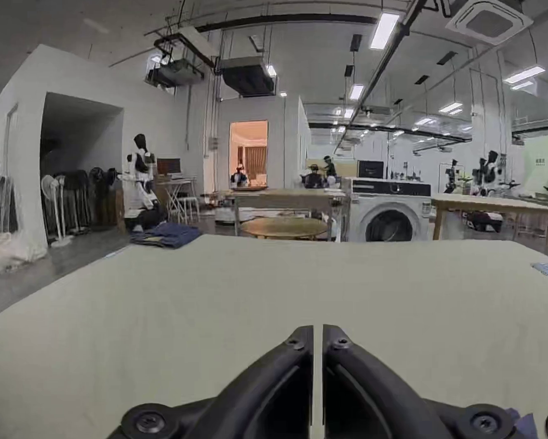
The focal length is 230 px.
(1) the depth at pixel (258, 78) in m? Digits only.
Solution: 4.97
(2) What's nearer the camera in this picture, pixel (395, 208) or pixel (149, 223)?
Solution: pixel (395, 208)
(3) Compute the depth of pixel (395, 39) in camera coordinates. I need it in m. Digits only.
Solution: 3.14
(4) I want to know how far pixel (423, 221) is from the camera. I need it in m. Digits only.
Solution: 1.39
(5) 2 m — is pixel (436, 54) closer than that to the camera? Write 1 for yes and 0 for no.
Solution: 0
